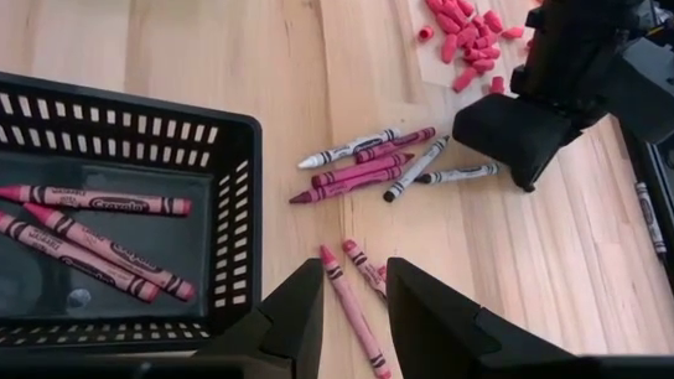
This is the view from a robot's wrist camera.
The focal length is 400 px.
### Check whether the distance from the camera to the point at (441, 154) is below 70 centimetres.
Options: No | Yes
Yes

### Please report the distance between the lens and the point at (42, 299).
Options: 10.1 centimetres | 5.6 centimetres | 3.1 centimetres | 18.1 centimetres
18.1 centimetres

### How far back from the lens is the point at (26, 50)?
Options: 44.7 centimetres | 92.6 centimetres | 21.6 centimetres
21.6 centimetres

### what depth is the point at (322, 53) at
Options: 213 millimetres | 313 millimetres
313 millimetres

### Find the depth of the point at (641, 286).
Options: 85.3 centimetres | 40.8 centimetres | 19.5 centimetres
40.8 centimetres

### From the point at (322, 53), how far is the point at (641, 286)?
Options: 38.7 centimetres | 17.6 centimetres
38.7 centimetres

